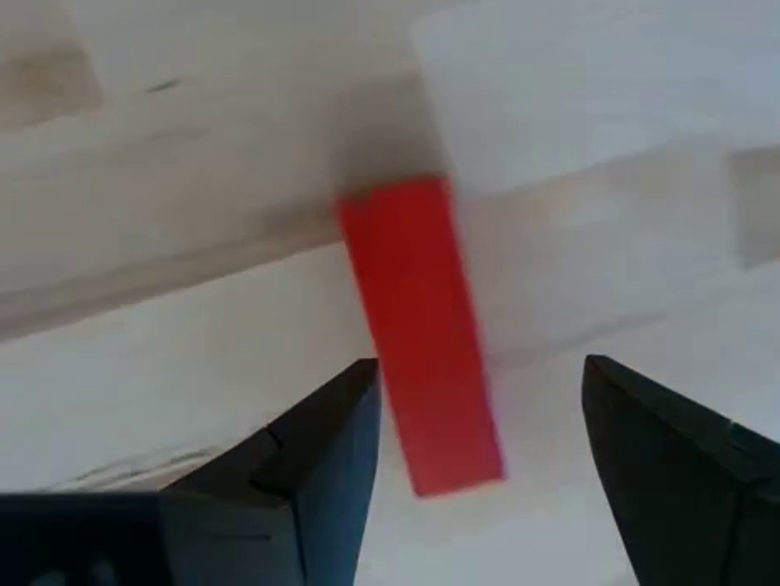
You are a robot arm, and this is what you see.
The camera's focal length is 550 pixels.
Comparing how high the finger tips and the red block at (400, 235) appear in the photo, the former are lower.
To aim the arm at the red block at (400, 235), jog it 1.8 cm to the left and 2.4 cm up.
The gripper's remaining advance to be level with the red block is 2.1 cm.
